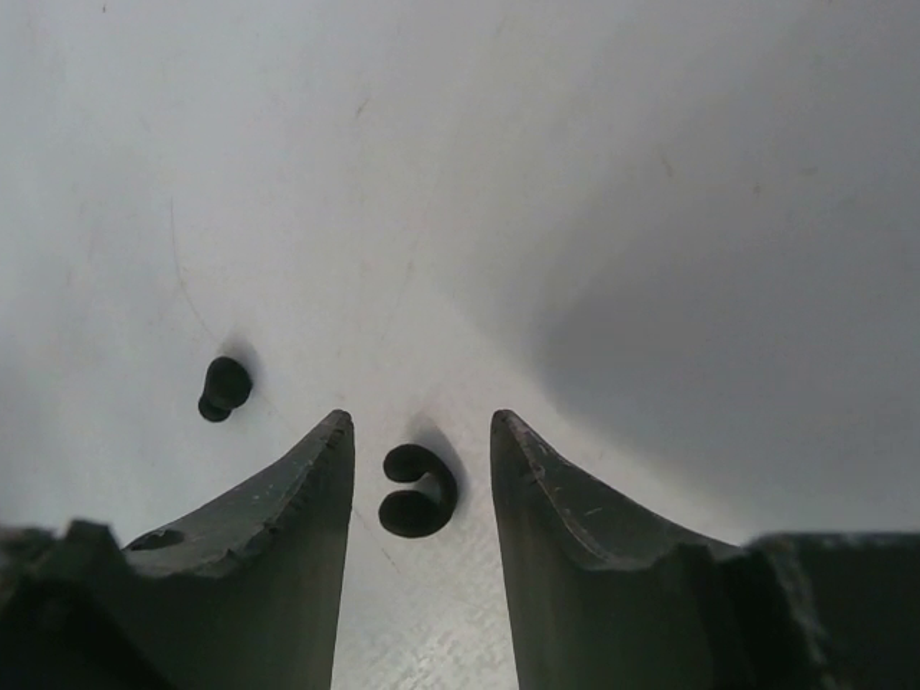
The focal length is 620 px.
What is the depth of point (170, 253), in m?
0.255
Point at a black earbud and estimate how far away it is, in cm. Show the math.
Location: (416, 513)
Endpoints: (414, 536), (424, 448)
Apparent size = sqrt((424 - 414)^2 + (536 - 448)^2) = 89 px
Actual size: about 2.6 cm
Distance = focal length * actual size / apparent size = 620 * 2.6 / 89 = 18.1 cm
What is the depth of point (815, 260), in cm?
11.7
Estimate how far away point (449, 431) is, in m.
0.178
